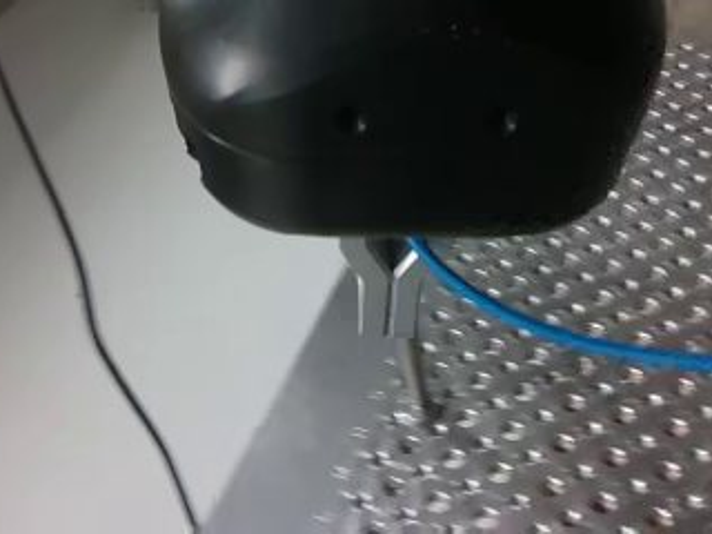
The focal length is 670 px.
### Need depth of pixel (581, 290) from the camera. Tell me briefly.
Measured from the camera, pixel (581, 290) is 32.9 cm away.

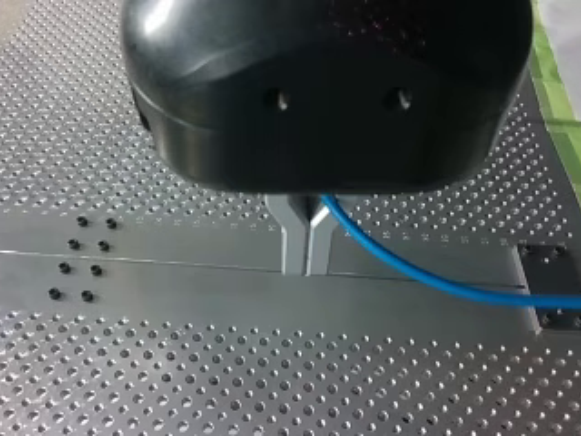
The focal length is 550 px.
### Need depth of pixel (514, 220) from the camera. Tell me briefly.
Measured from the camera, pixel (514, 220) is 60.3 cm away.

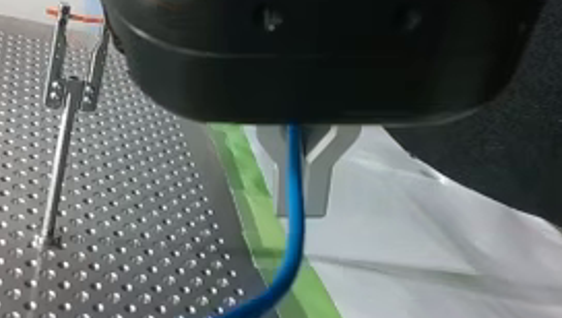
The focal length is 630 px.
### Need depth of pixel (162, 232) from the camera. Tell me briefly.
Measured from the camera, pixel (162, 232) is 47.9 cm away.

